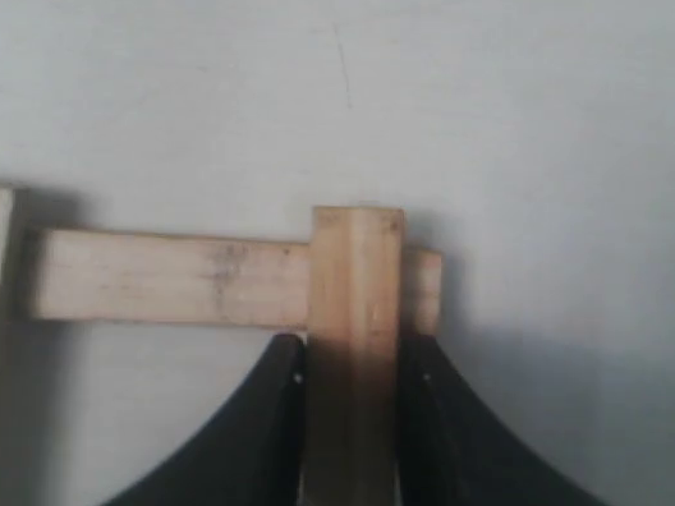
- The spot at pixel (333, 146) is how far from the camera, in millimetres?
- 134 mm.
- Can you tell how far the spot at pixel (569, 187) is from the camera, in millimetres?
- 137 mm.
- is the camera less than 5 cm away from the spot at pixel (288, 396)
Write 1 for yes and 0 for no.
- 0
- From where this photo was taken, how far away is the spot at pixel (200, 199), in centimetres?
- 13.4 cm.
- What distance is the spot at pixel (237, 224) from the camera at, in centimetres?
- 13.4 cm.
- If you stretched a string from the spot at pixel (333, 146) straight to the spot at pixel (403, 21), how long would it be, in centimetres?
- 3.1 cm.
